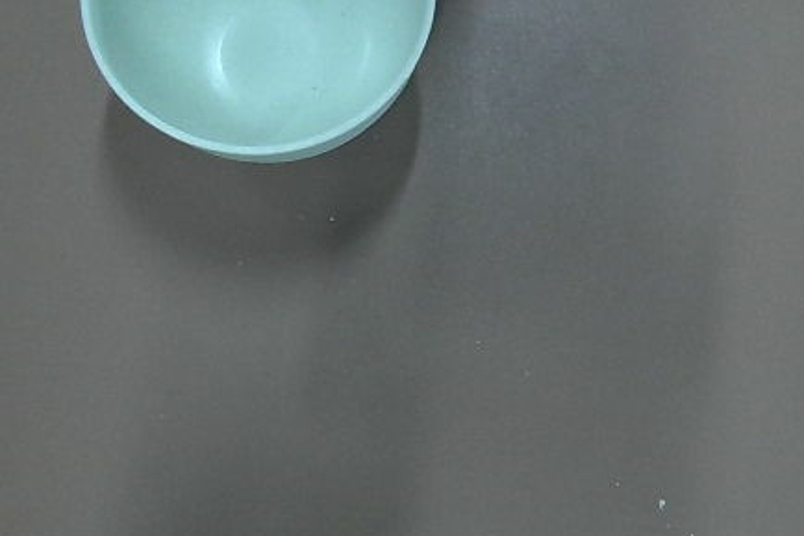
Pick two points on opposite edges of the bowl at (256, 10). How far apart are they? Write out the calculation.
Real size ≈ 13.1 cm
Edges: (84, 21), (430, 21)
Size in pixels = 430 - 84 = 346 px
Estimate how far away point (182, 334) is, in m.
0.36
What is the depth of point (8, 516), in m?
0.34
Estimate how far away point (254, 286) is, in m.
0.36
